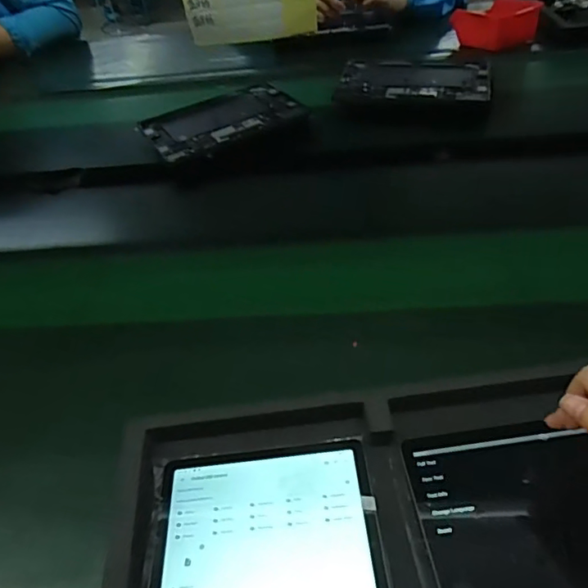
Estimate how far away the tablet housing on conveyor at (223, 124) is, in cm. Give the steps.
Edge pixels: (153, 147), (296, 100)
Physical size ≈ 25.5 cm
Size in the image = sqrt((296 - 153)^2 + (147 - 100)^2) = 151 px
Focal length ≈ 510 px
Distance = focal length * physical size / size in the image = 510 * 25.5 / 151 = 86.1 cm
